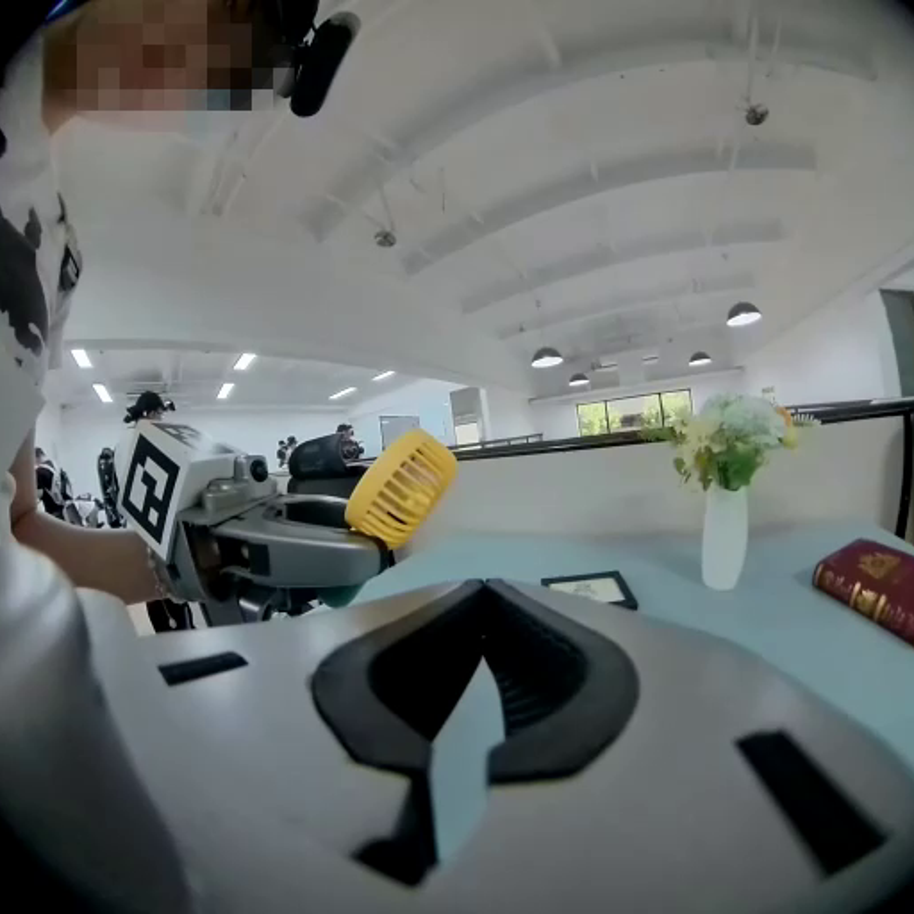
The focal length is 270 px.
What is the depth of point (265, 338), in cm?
232.0
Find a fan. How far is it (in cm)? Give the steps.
Position in the image: (391, 488)
Edge pixels: (366, 534), (437, 440)
Apparent size = sqrt((437 - 366)^2 + (534 - 440)^2) = 118 px
True size ≈ 6.5 cm
Depth = focal length * true size / apparent size = 270 * 6.5 / 118 = 14.9 cm
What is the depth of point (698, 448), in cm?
29.8
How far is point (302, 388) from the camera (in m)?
4.597
